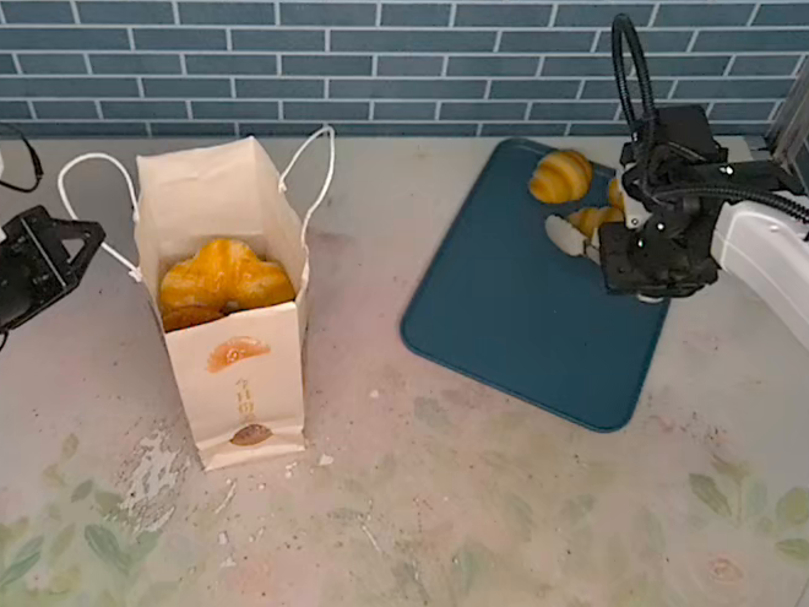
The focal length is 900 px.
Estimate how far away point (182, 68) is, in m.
1.202
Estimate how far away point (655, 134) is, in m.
0.775
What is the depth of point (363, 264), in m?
1.112
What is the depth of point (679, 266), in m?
0.790
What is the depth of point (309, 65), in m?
1.193
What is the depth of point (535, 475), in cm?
93.8
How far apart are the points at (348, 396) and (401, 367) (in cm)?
7.3
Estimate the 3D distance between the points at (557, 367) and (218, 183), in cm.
43.2
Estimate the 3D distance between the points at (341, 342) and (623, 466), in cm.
33.1
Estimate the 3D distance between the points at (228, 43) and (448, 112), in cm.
32.1
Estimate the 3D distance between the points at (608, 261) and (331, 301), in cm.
34.5
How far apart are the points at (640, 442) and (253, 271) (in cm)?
45.5
